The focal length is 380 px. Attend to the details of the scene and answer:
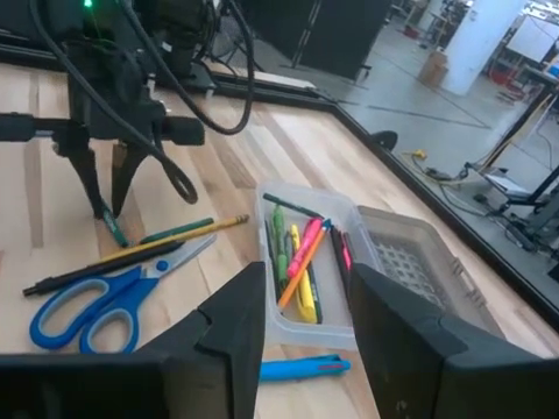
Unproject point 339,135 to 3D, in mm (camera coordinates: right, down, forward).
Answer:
(124, -153, 788)

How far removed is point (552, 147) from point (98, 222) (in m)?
4.181

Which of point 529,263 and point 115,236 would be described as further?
point 529,263

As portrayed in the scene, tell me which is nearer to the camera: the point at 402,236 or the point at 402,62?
the point at 402,236

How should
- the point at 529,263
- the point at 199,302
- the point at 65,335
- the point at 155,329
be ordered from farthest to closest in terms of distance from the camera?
1. the point at 529,263
2. the point at 199,302
3. the point at 155,329
4. the point at 65,335

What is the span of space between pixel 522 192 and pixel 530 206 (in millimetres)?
142

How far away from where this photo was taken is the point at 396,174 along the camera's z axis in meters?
0.734

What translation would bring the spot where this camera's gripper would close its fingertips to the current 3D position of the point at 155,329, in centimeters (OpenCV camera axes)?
(-10.9, 7.8, 19.3)

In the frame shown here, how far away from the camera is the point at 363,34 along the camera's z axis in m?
4.426

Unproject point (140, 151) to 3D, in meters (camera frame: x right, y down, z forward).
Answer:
(-0.139, -0.058, 0.375)

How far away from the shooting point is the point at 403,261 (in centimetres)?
50.1

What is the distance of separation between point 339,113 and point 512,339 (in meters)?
0.571

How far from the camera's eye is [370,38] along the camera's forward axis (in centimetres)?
448.3

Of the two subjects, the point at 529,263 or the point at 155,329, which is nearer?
the point at 155,329

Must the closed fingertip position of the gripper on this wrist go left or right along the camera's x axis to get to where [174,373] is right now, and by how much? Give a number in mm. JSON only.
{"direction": "left", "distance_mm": 18}

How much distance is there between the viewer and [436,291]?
0.475m

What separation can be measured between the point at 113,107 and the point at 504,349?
32.2 cm

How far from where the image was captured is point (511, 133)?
329.3 cm

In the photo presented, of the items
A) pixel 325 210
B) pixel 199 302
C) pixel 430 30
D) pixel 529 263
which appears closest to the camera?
pixel 199 302

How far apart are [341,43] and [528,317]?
4.444 m

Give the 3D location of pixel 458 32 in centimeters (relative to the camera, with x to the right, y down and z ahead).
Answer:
(235.3, -234.1, 500.2)

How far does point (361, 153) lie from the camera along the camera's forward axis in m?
0.758

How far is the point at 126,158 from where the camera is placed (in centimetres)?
37.2

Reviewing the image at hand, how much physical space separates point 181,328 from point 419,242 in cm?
52.2

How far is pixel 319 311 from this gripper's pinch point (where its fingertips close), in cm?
27.5

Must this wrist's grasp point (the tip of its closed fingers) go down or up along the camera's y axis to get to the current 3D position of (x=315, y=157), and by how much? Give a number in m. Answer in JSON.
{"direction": "up", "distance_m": 0.110}

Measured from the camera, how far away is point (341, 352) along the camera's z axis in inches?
13.89
